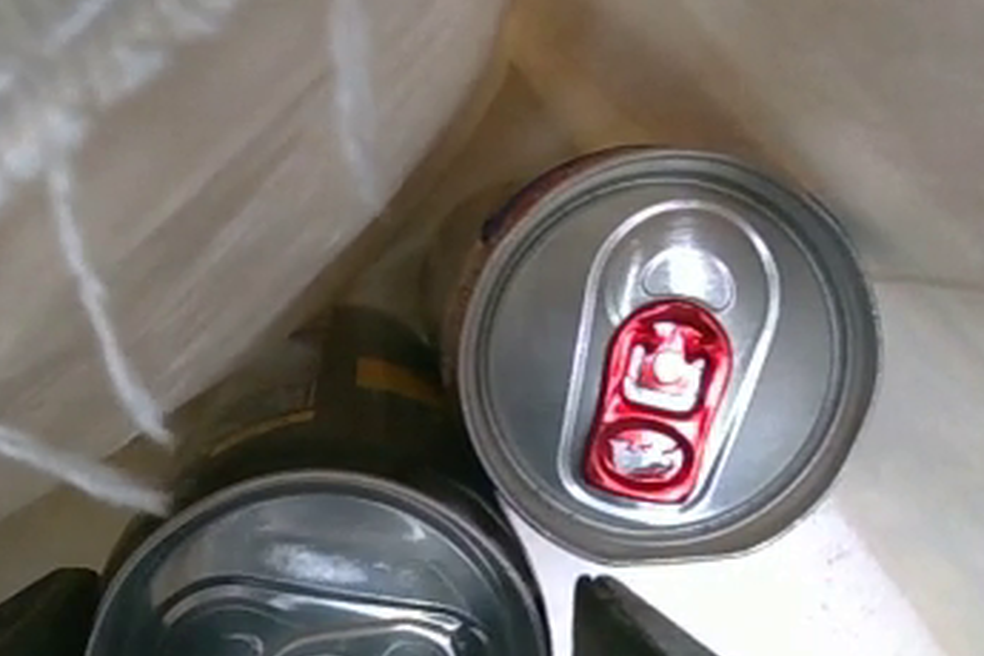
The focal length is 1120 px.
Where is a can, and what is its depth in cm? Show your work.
Position in the image: (654, 315)
Endpoints: (468, 429), (865, 277)
Size in pixels = √((865 − 468)² + (429 − 277)²) = 425 px
True size ≈ 5.0 cm
Distance = focal length × true size ÷ size in pixels = 1120 × 5.0 ÷ 425 = 13.2 cm
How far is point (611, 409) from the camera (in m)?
0.131
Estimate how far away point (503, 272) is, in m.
0.128
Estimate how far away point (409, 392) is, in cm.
15.7
